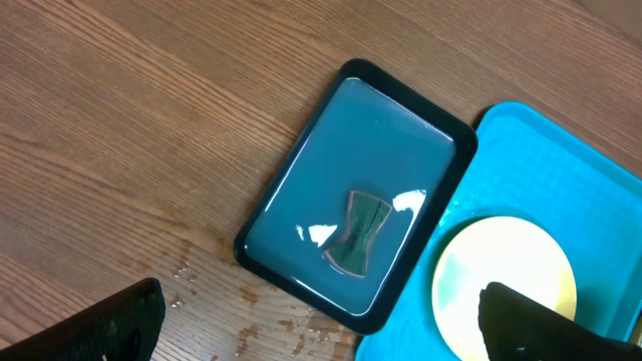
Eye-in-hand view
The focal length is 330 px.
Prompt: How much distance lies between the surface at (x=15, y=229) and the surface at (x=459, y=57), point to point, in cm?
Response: 56.9

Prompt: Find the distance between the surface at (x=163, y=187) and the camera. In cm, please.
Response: 37.3

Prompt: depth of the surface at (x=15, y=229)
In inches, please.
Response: 13.8

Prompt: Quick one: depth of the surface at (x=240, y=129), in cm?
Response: 39.1

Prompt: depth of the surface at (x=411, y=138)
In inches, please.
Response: 16.2

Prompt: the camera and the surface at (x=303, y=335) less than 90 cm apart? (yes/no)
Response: Yes.

